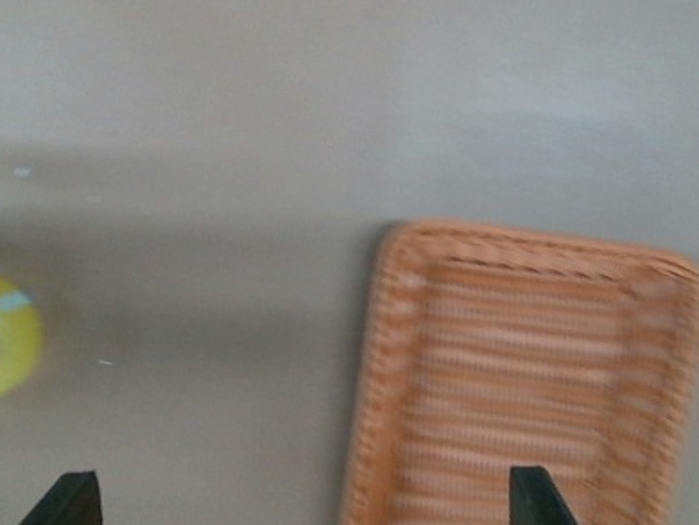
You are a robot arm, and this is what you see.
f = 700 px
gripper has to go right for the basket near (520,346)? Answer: yes
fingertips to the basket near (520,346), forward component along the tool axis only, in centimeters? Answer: roughly 40.5 centimeters
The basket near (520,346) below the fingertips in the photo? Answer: no
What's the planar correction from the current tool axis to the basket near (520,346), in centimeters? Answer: right 15.5 centimeters, down 8.6 centimeters
